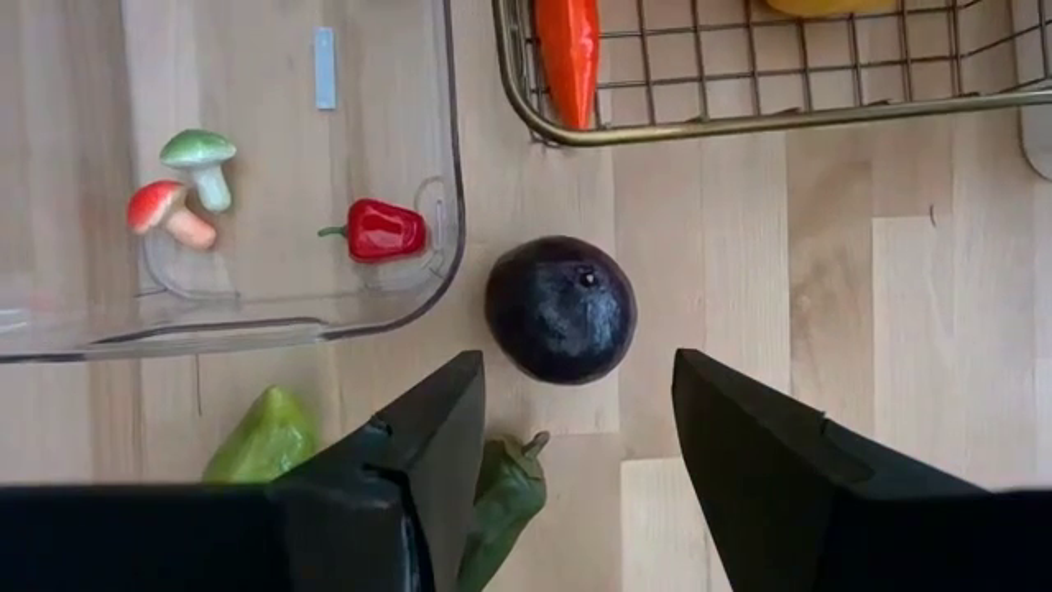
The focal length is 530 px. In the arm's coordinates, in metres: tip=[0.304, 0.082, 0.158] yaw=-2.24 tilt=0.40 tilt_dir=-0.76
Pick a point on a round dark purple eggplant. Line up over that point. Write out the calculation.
Round dark purple eggplant: at (561, 308)
Spot straight below the gripper: (538, 352)
Offset right in the image ≈ 0.009 m
Offset up in the image ≈ 0.019 m
Image right, in the arm's axes = (cos(yaw), sin(yaw)) = (cos(-2.24), sin(-2.24)) = (-0.620, -0.784)
Image up, in the arm's axes = (-sin(yaw), cos(yaw)) = (0.784, -0.620)
Move = offset right × image right + offset up × image up = 0.009 × (-0.620, -0.784) + 0.019 × (0.784, -0.620) = (0.009, -0.019) m
Target = tip + move = (0.304, 0.082) + (0.009, -0.019) = (0.313, 0.063) m
Distance to move = √(0.009² + (-0.019)²) = 0.021 m
Lined up to begin with (within 0.02 m)? 0.021 ≥ 0.02, so no
